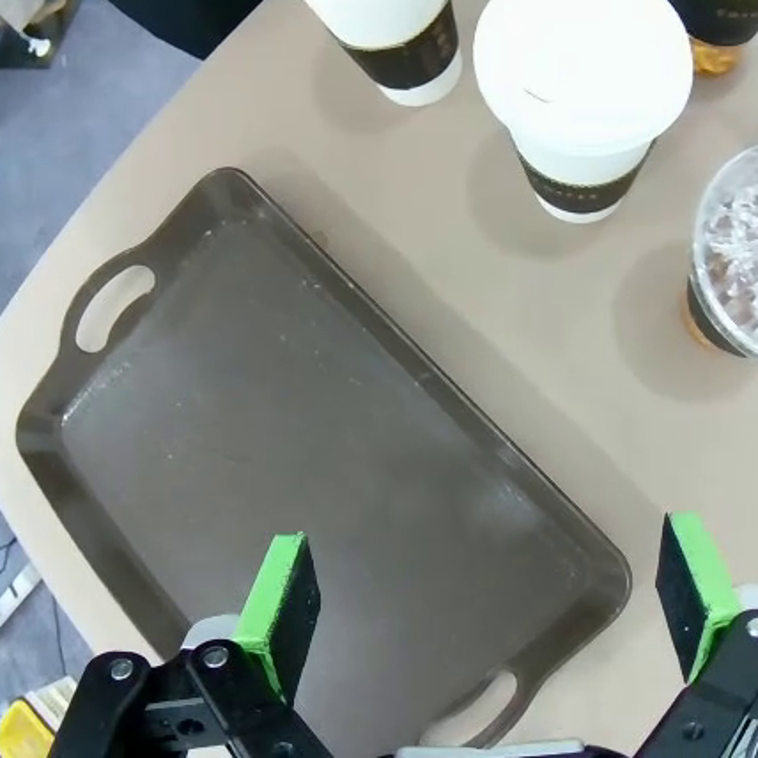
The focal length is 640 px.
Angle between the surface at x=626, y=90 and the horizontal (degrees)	15
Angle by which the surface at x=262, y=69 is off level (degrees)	0
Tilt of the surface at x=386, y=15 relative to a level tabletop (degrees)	84
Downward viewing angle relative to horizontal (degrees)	74
